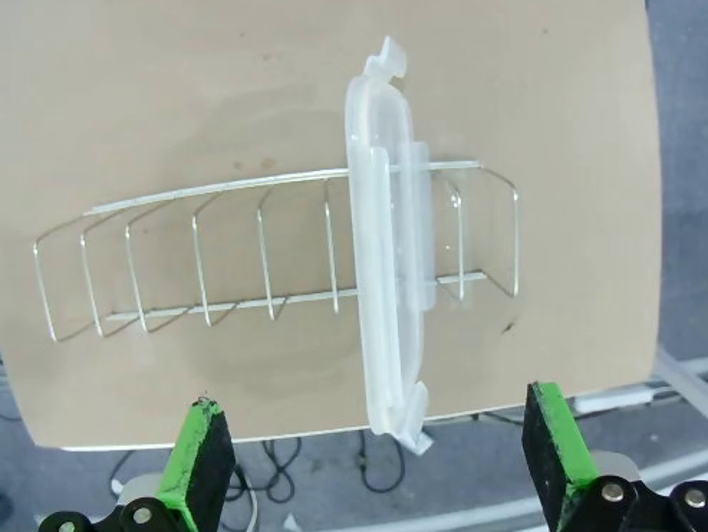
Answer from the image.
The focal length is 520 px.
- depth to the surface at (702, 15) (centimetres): 115.8
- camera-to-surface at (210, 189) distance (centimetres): 36.9
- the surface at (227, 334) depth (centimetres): 40.4
